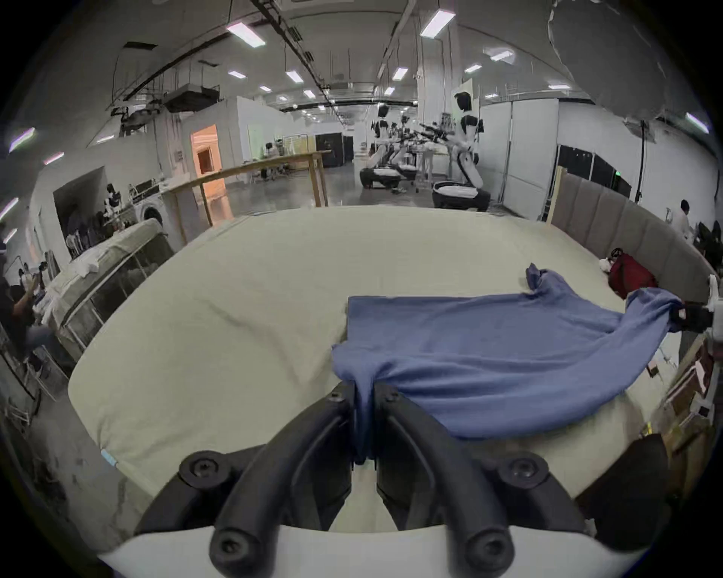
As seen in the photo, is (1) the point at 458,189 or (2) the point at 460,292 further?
(1) the point at 458,189

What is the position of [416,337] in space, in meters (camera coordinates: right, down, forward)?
(0.083, 0.073, 0.314)

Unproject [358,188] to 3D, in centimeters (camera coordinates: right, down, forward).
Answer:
(-5.9, -193.1, 380.1)

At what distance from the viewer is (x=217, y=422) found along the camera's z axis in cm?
21.9

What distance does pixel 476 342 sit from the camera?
0.981ft

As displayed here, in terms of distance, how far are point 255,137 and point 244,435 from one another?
26.555 ft

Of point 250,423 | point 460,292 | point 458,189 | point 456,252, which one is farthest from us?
point 458,189

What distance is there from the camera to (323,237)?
0.709 meters

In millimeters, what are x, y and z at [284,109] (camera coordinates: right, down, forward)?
(-2836, -6630, 5672)

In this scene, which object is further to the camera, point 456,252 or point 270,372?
point 456,252

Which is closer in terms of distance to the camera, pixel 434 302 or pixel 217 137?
pixel 434 302

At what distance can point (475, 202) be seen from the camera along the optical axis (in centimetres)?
217.6

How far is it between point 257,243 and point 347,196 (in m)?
2.988

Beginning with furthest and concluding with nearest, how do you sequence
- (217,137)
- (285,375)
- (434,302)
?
1. (217,137)
2. (434,302)
3. (285,375)

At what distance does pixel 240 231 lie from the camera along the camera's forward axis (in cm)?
82.8

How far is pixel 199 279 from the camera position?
0.529 meters

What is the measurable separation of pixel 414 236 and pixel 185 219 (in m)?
2.564

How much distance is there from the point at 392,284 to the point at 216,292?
0.444 meters

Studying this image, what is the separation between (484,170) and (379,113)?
2.123 metres

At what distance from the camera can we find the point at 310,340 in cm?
35.0

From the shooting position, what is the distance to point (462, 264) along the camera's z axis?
54.7 cm

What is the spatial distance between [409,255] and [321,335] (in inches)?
13.86

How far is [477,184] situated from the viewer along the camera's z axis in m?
2.190
